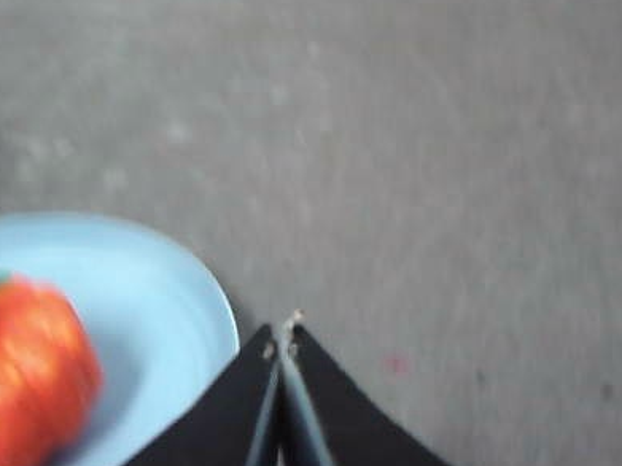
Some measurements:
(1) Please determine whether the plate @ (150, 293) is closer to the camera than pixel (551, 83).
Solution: Yes
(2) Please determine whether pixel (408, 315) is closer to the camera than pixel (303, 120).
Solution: Yes
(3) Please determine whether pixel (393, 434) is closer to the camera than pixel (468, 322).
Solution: Yes
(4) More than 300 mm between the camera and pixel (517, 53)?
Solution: Yes
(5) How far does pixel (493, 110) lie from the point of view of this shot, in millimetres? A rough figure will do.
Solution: Approximately 503 mm.
